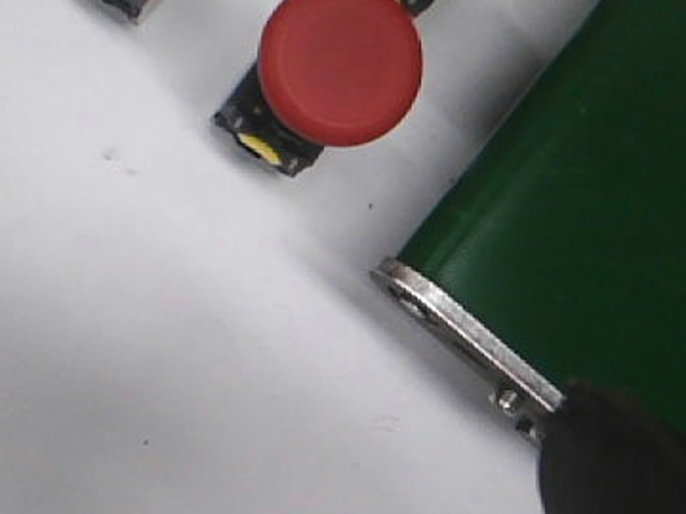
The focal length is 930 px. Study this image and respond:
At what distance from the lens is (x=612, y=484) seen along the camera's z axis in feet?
0.330

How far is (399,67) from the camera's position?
214 mm

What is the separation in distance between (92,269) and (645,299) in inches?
5.89

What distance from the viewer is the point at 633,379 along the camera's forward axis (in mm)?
236

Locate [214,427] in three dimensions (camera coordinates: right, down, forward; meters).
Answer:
(-0.038, 0.051, 0.278)

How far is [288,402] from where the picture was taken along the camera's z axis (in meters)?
0.284

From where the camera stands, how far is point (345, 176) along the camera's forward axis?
0.289 m

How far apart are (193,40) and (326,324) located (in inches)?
3.74

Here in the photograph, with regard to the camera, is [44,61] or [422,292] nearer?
[422,292]

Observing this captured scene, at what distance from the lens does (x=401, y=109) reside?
0.704 ft

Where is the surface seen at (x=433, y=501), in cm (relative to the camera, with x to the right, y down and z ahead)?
(2.8, 7.6, 29.7)

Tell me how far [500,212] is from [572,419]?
0.119 meters

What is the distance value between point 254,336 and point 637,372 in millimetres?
108

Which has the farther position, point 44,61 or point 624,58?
point 44,61

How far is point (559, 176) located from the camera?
0.757ft

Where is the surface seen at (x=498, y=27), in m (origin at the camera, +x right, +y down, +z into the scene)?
(0.049, -0.073, 0.301)

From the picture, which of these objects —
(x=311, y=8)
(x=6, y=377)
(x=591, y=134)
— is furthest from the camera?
(x=6, y=377)

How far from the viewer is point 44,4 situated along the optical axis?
264 millimetres

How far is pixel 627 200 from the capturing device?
23.5 cm

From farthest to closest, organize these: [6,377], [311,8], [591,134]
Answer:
[6,377], [591,134], [311,8]

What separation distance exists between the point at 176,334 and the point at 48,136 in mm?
69

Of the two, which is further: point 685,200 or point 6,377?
point 6,377

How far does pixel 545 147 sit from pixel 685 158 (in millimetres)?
37
